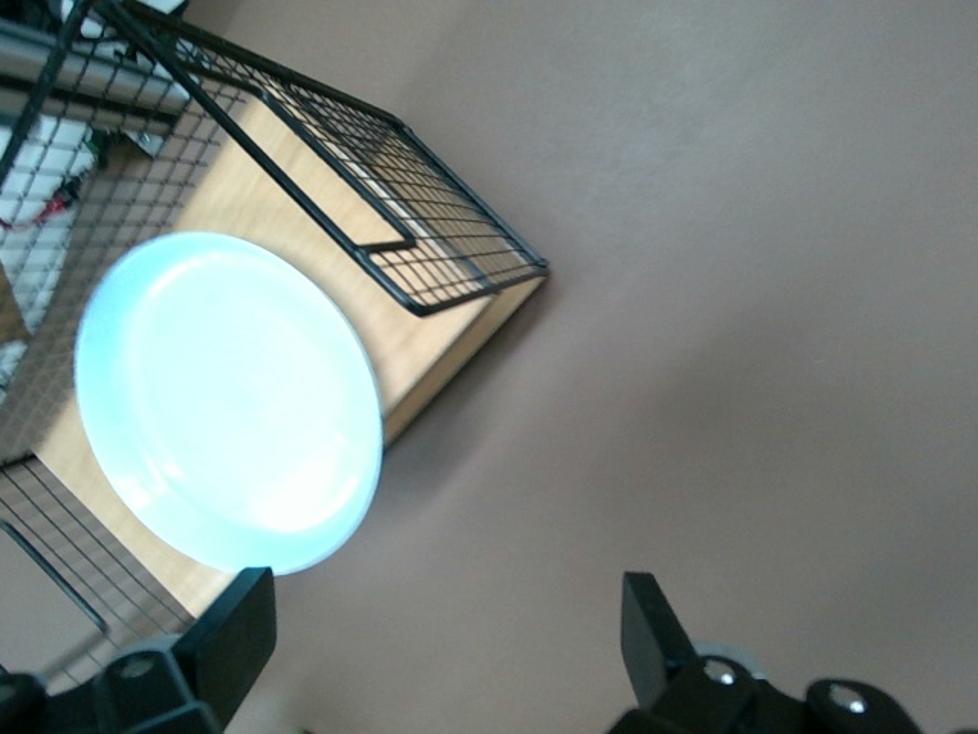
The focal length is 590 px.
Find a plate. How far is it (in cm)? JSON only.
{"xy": [225, 383], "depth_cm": 32.4}
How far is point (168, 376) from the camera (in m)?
0.33
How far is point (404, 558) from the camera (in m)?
0.52
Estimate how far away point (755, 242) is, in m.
0.39
